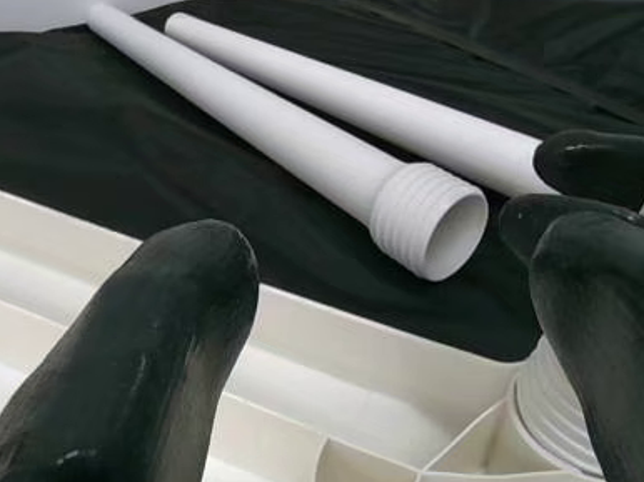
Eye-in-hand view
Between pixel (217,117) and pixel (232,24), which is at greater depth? pixel (232,24)
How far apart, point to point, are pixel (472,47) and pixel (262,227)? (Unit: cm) 43.5
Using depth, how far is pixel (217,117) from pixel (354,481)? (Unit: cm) 34.7
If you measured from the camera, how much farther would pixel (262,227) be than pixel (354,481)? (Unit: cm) 18.8
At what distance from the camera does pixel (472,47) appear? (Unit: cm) 75.3
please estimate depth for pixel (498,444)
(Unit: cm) 25.1
